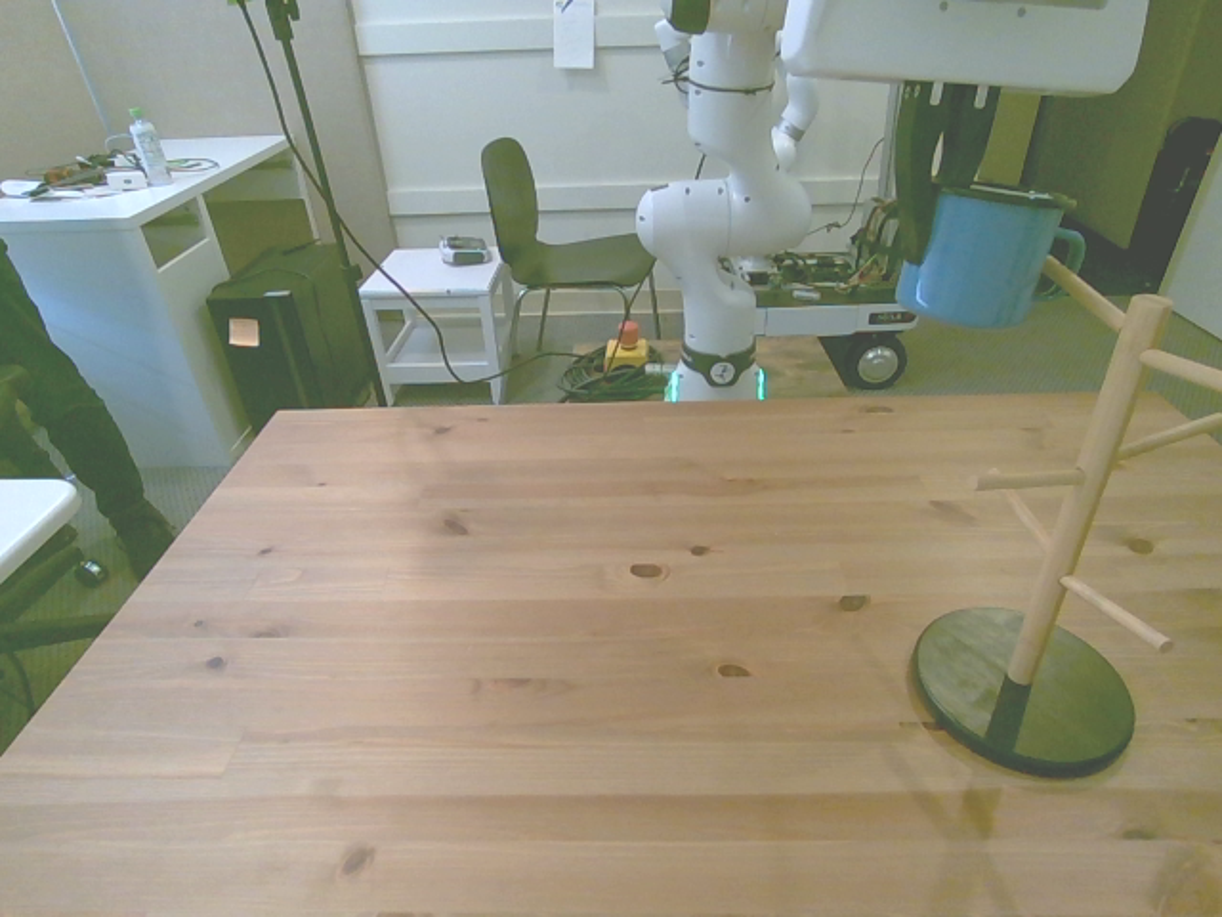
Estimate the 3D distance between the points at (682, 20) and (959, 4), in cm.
48.4
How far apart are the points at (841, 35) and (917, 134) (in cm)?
7.4
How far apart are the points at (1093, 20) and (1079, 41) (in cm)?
1.2
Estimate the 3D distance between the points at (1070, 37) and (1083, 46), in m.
0.010
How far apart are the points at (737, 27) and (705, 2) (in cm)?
5.8
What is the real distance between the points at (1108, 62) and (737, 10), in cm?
48.0
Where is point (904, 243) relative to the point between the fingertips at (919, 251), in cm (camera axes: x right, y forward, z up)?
-1.0, 0.0, 0.5
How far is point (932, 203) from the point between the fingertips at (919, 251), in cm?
3.1
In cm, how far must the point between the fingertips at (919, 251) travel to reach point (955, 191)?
3.9
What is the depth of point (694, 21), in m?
0.808
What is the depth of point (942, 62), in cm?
40.9
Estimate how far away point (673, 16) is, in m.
0.813
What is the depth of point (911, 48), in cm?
40.5
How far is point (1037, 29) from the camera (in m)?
0.407
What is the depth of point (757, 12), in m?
0.799
